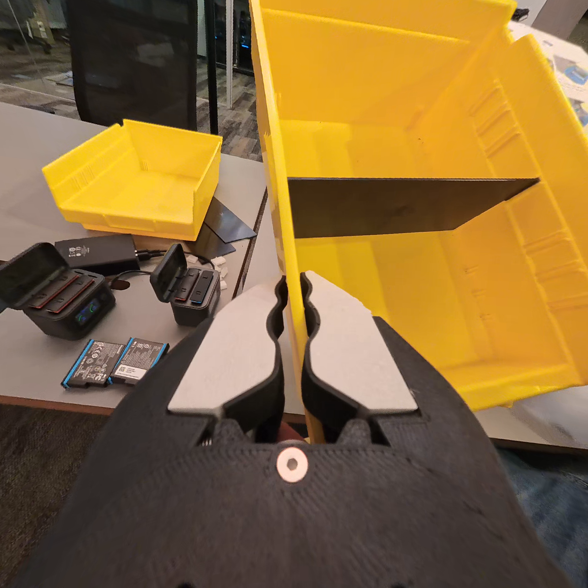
Q1. The point at [15, 469] is how far from the camera?
1) 29.2in
2) 7.2in
3) 58.7in
4) 14.5in
A1. 1)

Q2. What depth would a depth sensor at the camera report for the point at [466, 220]?
1) 9.0in
2) 40.1in
3) 84.7in
4) 19.0in
A2. 1)

Q3. Is the point at [464, 186] farther from the camera than the point at [246, 117], or is it the other way around?
1) the point at [464, 186]
2) the point at [246, 117]
A3. 2)

Q4. Say how far the point at [464, 186] is from the point at [246, 117].
1) 75.2in
2) 159.9in
3) 340.0in
4) 722.8in
A4. 2)

